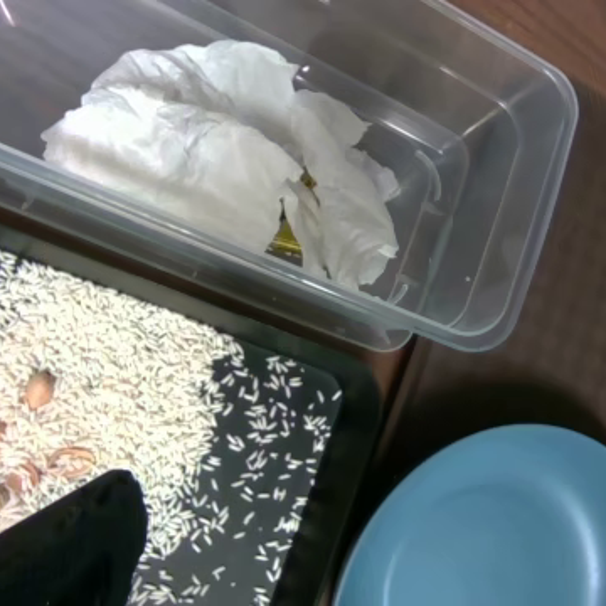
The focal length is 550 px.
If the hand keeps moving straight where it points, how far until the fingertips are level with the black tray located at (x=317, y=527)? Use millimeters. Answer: 137 mm
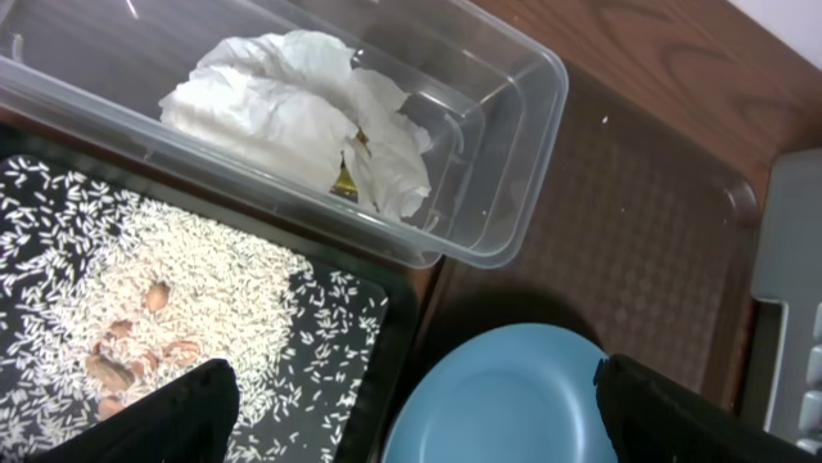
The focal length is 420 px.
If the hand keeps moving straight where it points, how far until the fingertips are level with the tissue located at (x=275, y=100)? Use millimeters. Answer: 158 mm
